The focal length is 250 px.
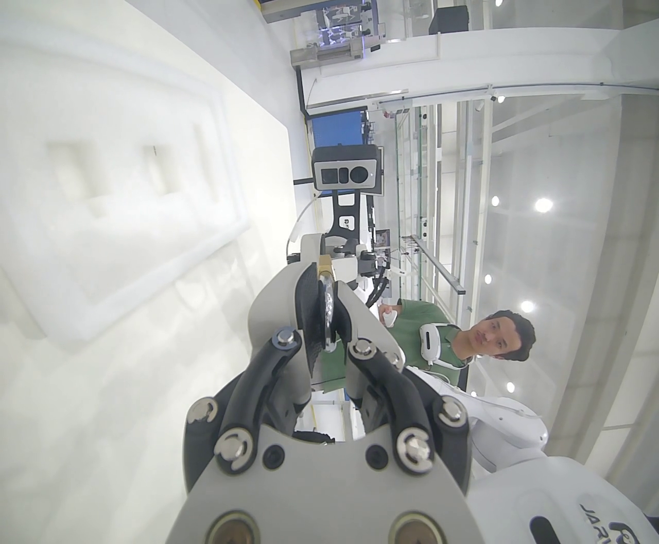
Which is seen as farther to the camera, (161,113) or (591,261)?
(591,261)

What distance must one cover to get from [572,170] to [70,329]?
443.7cm

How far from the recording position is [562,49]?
2.537 meters

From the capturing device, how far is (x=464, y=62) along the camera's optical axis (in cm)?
299.2

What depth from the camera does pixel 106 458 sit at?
0.695 ft

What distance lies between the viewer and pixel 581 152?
2.672 m

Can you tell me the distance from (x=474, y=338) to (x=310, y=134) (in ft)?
12.703

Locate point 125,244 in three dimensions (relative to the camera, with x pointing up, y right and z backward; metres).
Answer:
(0.035, -0.190, -0.229)

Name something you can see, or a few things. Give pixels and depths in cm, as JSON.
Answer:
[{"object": "silver shackle", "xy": [327, 312], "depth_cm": 11.5}]

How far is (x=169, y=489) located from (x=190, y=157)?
0.425 m

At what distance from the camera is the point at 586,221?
272.2 cm

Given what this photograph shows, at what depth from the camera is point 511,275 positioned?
3.923m

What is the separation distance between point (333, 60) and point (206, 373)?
14.482 feet

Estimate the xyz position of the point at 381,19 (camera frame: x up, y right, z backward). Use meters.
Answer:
(3.749, 0.836, -3.262)

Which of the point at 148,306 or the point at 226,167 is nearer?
the point at 148,306

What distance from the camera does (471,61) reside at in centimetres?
296.6

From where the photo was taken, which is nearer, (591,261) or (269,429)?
(269,429)

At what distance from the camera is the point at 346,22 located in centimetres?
306.2
